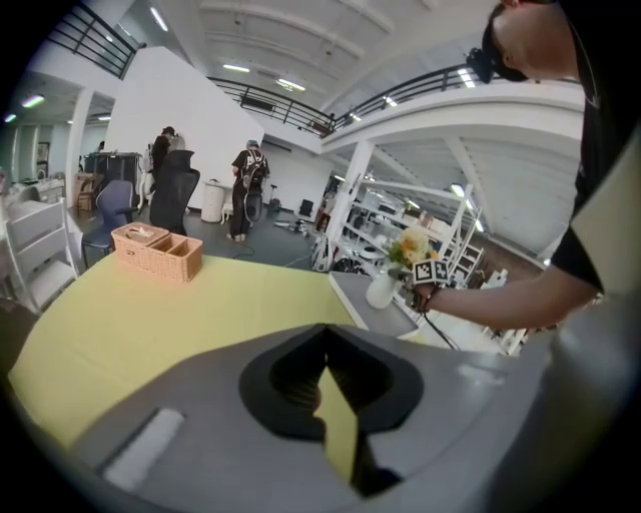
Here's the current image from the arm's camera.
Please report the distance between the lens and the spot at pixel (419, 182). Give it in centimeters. approximately 372.2 cm
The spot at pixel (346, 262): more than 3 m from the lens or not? no
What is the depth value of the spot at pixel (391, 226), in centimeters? approximately 205.9 cm
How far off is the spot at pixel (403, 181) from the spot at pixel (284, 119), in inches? approximately 148.9 in
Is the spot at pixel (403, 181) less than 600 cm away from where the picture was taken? yes
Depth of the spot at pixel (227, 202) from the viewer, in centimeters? approximately 263.3 cm
